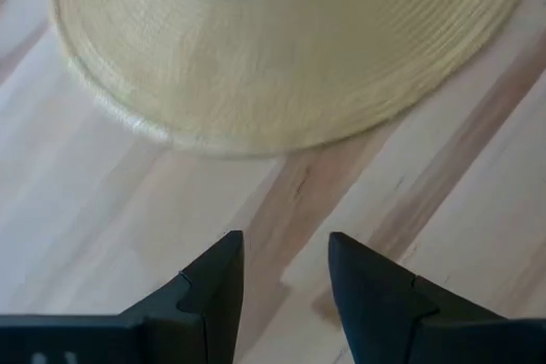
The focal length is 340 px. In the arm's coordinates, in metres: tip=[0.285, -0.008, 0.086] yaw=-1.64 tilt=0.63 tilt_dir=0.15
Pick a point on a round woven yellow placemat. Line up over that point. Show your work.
Round woven yellow placemat: pixel (280, 72)
Going straight down, the gripper lands at: (302, 264)
Gap right in the image ≈ -0.010 m
Gap up in the image ≈ 0.119 m
Image right, in the arm's axes = (cos(yaw), sin(yaw)) = (cos(-1.64), sin(-1.64)) = (-0.069, -0.998)
Image up, in the arm's axes = (-sin(yaw), cos(yaw)) = (0.998, -0.069)
Move = gap right · image right + gap up · image up = -0.010 · (-0.069, -0.998) + 0.119 · (0.998, -0.069) = (0.119, 0.002) m
Goal = tip + move = (0.285, -0.008) + (0.119, 0.002) = (0.404, -0.006) m
Length of the move = √(0.119² + 0.002²) = 0.119 m
Lined up before moving (within 0.02 m)? 0.119 ≥ 0.02, so no
